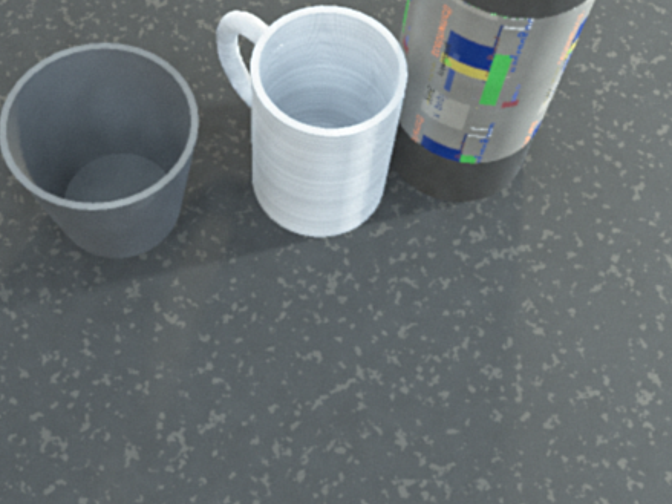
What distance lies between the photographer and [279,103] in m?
0.512

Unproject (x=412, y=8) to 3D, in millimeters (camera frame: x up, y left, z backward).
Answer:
(103, -32, -440)

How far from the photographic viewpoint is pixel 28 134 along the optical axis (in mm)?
472

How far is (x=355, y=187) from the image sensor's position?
48.2cm

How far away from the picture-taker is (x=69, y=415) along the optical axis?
0.474 meters

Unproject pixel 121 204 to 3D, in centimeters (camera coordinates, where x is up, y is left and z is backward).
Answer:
(2.0, 8.9, -43.7)

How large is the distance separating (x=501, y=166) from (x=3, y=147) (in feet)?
0.757

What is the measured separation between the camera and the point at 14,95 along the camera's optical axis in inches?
17.95

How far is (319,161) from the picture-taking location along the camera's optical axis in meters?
0.454

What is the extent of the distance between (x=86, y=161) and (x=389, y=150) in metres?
0.155

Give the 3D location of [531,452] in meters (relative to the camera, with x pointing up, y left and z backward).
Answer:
(-0.091, -0.089, -0.480)

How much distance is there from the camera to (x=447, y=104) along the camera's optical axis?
460mm

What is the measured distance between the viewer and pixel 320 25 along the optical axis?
0.470 meters

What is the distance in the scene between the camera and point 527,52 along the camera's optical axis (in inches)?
16.48
